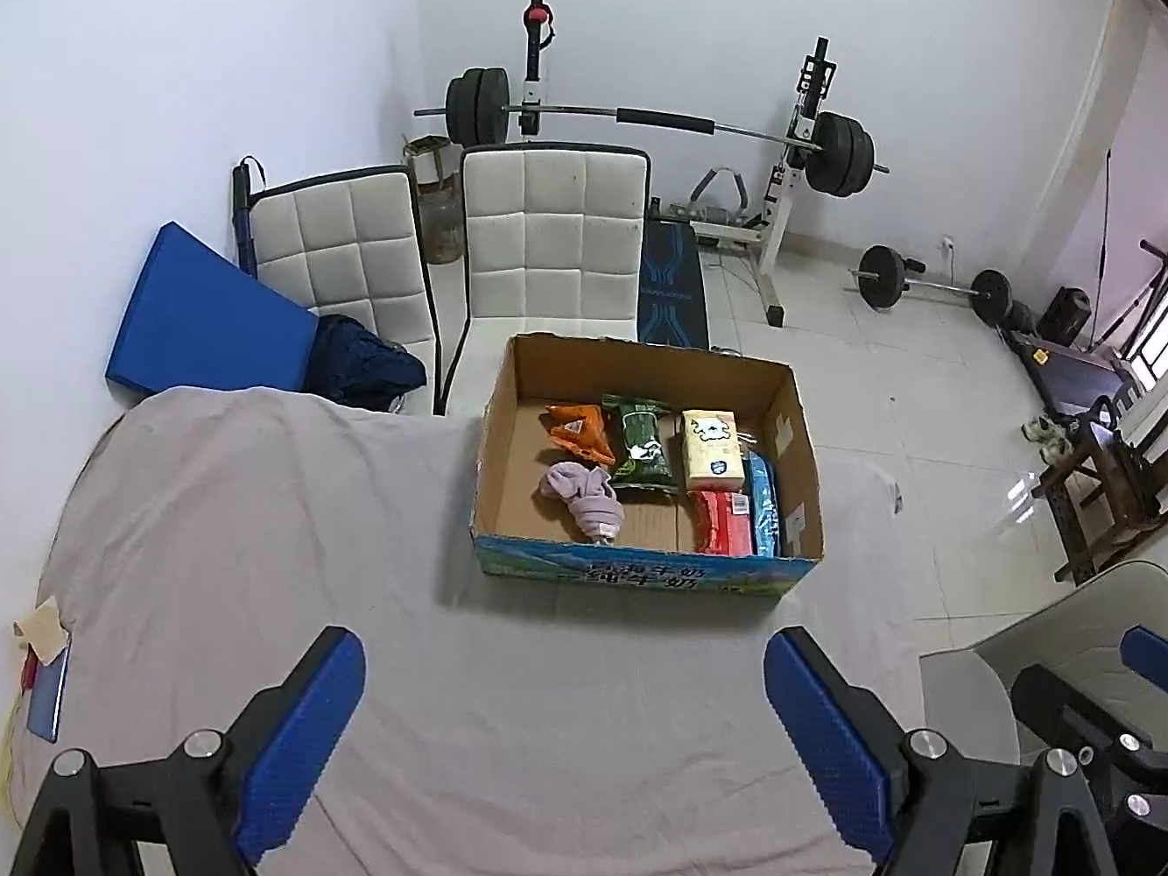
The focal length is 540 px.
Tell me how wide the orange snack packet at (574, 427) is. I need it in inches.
2.5
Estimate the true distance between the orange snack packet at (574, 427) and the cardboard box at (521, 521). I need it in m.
0.120
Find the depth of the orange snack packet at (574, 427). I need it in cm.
59.9
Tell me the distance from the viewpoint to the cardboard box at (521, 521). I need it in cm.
59.0
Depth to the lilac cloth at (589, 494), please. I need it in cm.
56.2
